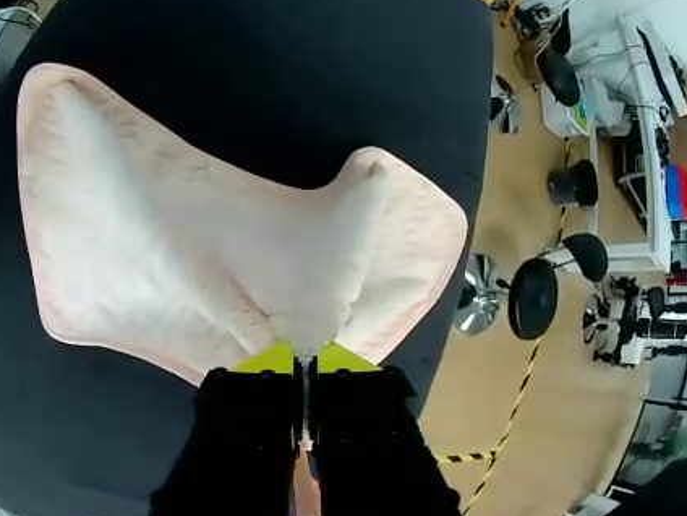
distance from camera to the spot at 525,34, in cm? Number only.
177.5

Work out how far the towel at 206,242 is from the camera's viewpoint. Give it in cm. Number only.
32.8

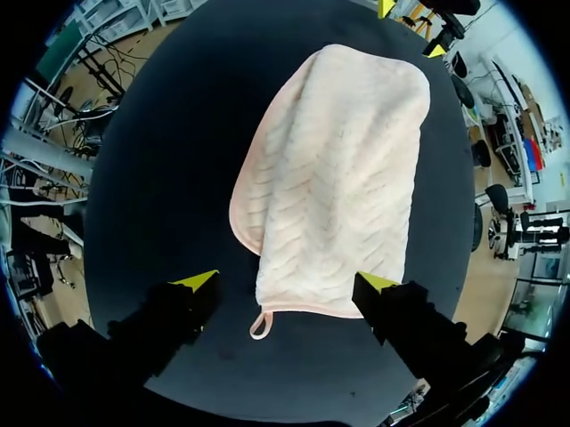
distance from camera to the towel at 343,170, in cm? Number only.
15.9

Work out how far the table at 160,134 is from the camera's viewpoint. Give it in cm. Number only.
18.5

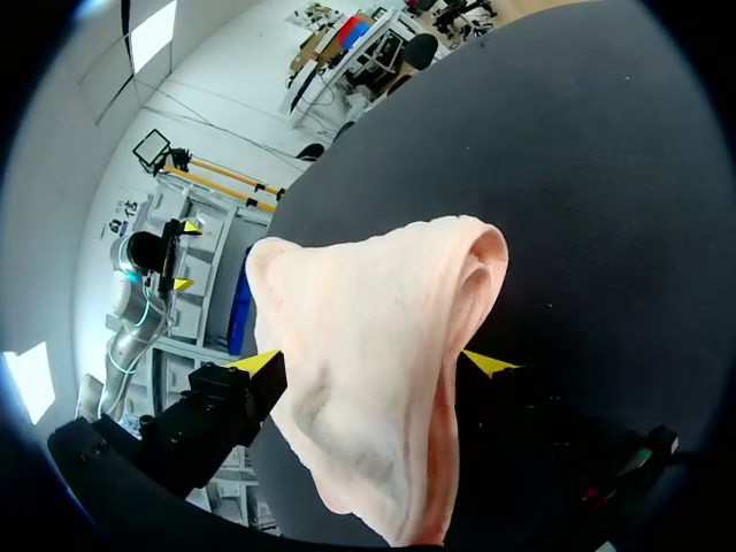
distance from camera to the spot at 344,155, in cm? Number only.
31.8

Work out how far the spot at 444,162 is from the camera's viewpoint. Give it in cm. Number only.
14.7

